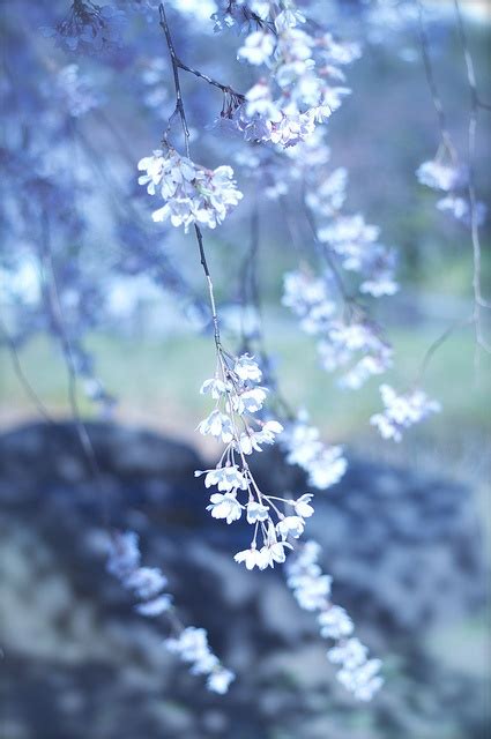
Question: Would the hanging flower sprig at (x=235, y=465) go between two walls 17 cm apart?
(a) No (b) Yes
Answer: b

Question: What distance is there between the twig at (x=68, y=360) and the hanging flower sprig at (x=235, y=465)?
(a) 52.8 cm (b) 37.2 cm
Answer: b

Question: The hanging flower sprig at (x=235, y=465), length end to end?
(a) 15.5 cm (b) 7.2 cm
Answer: a

